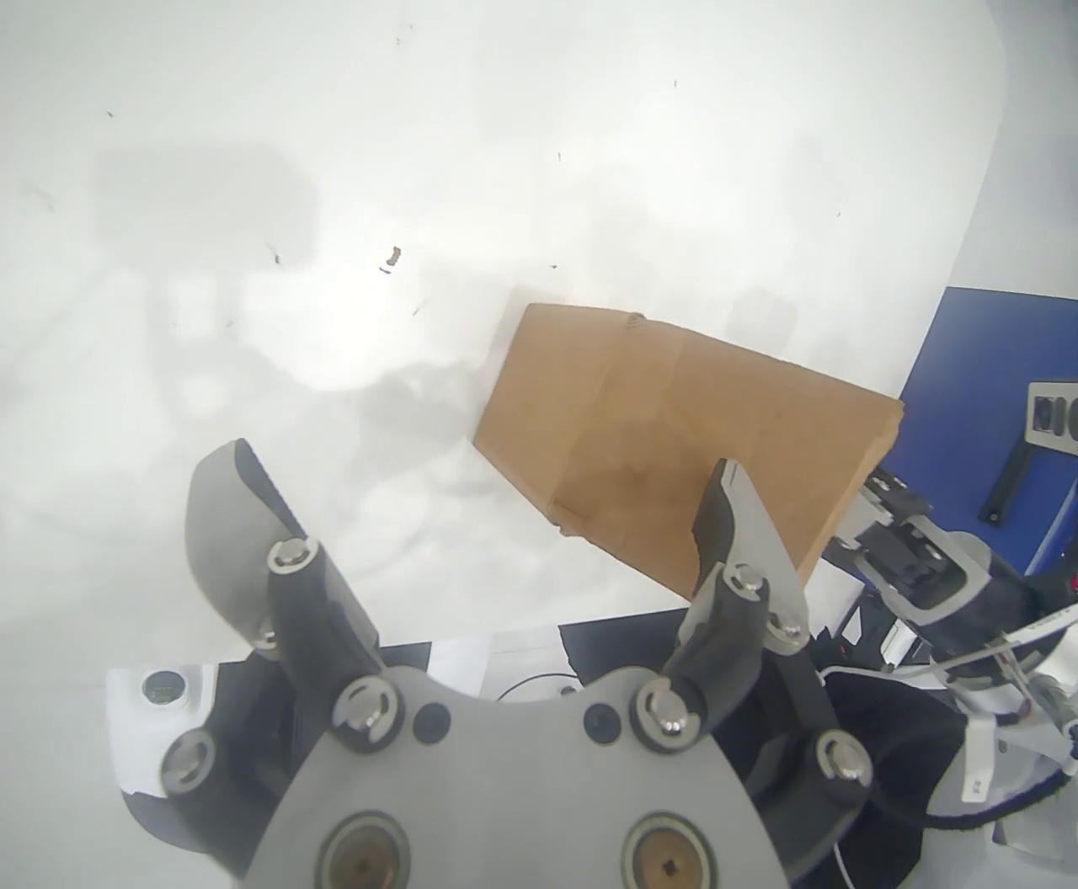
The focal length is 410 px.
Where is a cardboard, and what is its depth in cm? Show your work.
Location: (611, 415)
Opposite edges: (492, 395), (840, 516)
Apparent span = √((840 − 492)² + (516 − 395)²) = 368 px
Actual span ≈ 14.7 cm
Distance = focal length × actual span ÷ apparent span = 410 × 14.7 ÷ 368 = 16.4 cm
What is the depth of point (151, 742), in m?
0.547
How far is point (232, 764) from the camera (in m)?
0.062
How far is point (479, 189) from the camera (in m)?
0.173
